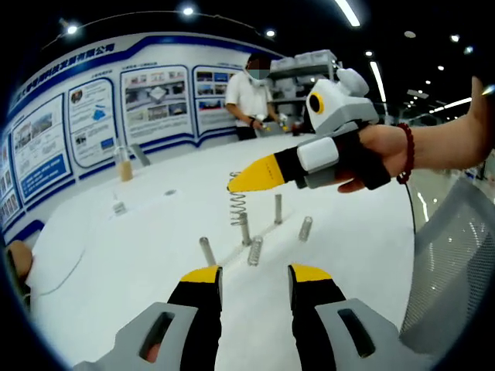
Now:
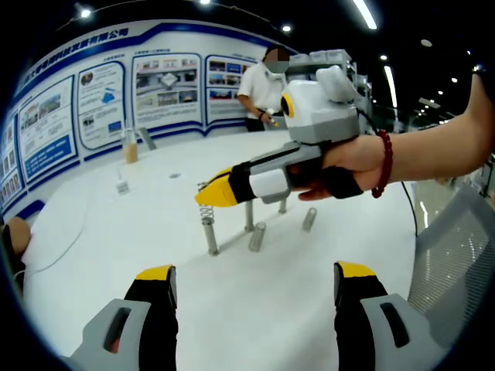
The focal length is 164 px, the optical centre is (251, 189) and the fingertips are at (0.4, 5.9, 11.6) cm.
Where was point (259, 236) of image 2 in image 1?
[257, 250]
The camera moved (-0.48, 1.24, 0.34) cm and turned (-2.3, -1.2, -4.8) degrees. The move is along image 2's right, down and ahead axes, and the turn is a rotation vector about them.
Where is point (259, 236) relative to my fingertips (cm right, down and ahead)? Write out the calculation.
Match in image 1: (257, 250)
Lens distortion: small
Corrected for the turn = (257, 250) rotated by (2.3, 1.2, 4.8) degrees = (256, 243)
Parallax in y = 243 - 236 = 7 px, too small to triangulate
Estimated depth ~ 23.2 cm
Right of the camera ~ 1.1 cm
Down from the camera ~ 6.9 cm
From the fingertips = (right, down, depth) - fingertips = (1.1, 6.9, 23.2) - (0.4, 5.9, 11.6) = (0.7, 1.0, 11.6) cm
Would the fingertips close on that exact spot? no
